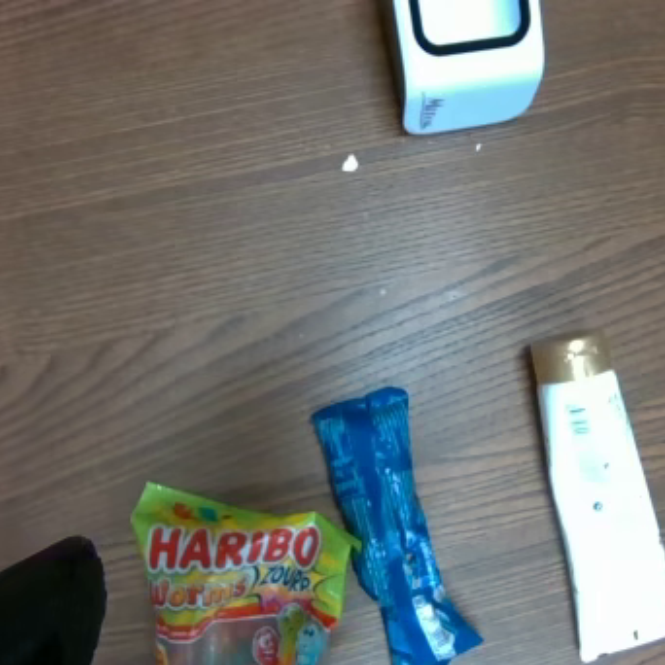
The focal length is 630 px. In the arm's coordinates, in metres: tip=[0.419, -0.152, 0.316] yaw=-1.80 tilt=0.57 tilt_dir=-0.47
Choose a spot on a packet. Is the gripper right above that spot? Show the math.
Packet: pixel (244, 566)
Spot straight below the gripper: (348, 452)
Gap right in the picture ≈ -0.059 m
Gap up in the picture ≈ -0.066 m
Picture right, in the arm's axes = (cos(yaw), sin(yaw)) = (cos(-1.80), sin(-1.80)) = (-0.227, -0.974)
Picture up, in the arm's axes = (-sin(yaw), cos(yaw)) = (0.974, -0.227)
Move = gap right · picture right + gap up · picture up = -0.059 · (-0.227, -0.974) + (-0.066) · (0.974, -0.227) = (-0.051, 0.072) m
New position = tip + move = (0.419, -0.152) + (-0.051, 0.072) = (0.368, -0.080) m
Length of the move = √((-0.051)² + 0.072²) = 0.088 m
Lined up (within 0.02 m)? 0.088 ≥ 0.02, so no
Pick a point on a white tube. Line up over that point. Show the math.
White tube: pixel (629, 605)
Spot straight below the gripper: (348, 452)
Gap right in the picture ≈ 0.186 m
Gap up in the picture ≈ -0.100 m
Picture right, in the arm's axes = (cos(yaw), sin(yaw)) = (cos(-1.80), sin(-1.80)) = (-0.227, -0.974)
Picture up, in the arm's axes = (-sin(yaw), cos(yaw)) = (0.974, -0.227)
Move = gap right · picture right + gap up · picture up = 0.186 · (-0.227, -0.974) + (-0.100) · (0.974, -0.227) = (-0.140, -0.158) m
New position = tip + move = (0.419, -0.152) + (-0.140, -0.158) = (0.279, -0.310) m
Length of the move = √((-0.140)² + (-0.158)²) = 0.211 m
Already lined up (within 0.02 m)? 0.211 ≥ 0.02, so no
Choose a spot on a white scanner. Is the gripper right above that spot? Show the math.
White scanner: pixel (469, 51)
Spot straight below the gripper: (348, 452)
Gap right in the picture ≈ 0.063 m
Gap up in the picture ≈ 0.239 m
Picture right, in the arm's axes = (cos(yaw), sin(yaw)) = (cos(-1.80), sin(-1.80)) = (-0.227, -0.974)
Picture up, in the arm's axes = (-sin(yaw), cos(yaw)) = (0.974, -0.227)
Move = gap right · picture right + gap up · picture up = 0.063 · (-0.227, -0.974) + 0.239 · (0.974, -0.227) = (0.218, -0.116) m
New position = tip + move = (0.419, -0.152) + (0.218, -0.116) = (0.637, -0.268) m
Length of the move = √(0.218² + (-0.116)²) = 0.247 m
Lined up (within 0.02 m)? 0.247 ≥ 0.02, so no
